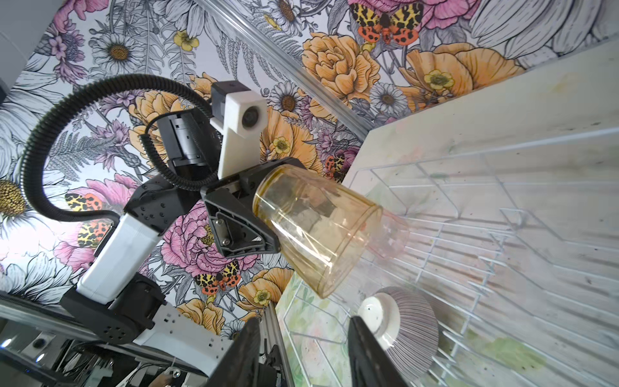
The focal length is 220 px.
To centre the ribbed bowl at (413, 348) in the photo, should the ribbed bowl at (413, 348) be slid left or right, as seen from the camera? left
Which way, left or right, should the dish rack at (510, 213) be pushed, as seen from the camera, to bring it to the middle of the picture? left
